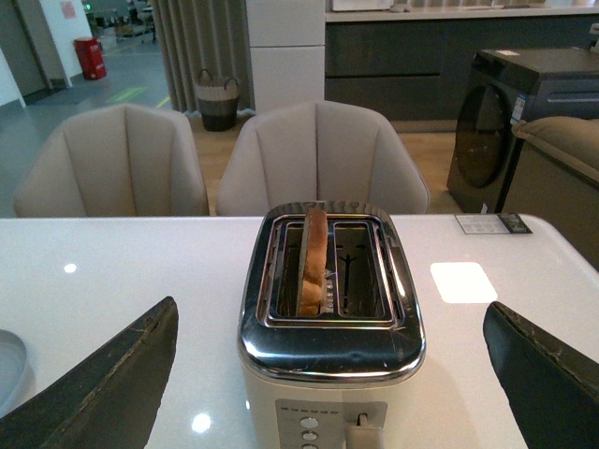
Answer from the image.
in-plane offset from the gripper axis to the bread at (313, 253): 0.3 cm right and 10.8 cm down
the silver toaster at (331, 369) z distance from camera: 25.8 cm
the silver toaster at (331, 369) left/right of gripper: right
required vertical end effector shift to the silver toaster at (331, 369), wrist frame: 14.5 cm down
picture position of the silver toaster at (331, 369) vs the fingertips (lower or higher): lower
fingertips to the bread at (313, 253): 21.8 cm
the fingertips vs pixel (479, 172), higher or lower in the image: lower
